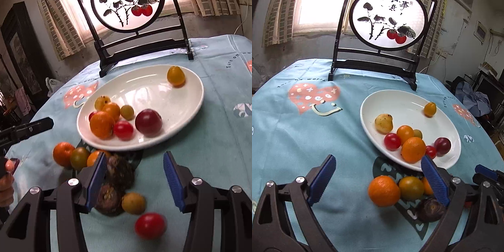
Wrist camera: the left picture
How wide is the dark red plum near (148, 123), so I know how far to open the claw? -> 4.1 centimetres
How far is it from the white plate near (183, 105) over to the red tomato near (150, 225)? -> 19.7 centimetres
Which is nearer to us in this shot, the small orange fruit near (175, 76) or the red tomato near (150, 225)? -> the red tomato
